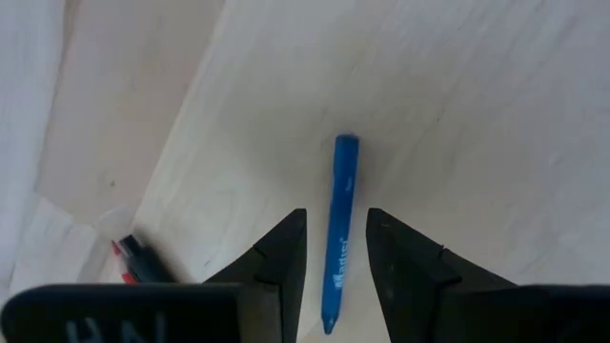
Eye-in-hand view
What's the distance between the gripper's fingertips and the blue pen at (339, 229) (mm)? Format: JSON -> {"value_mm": 4}
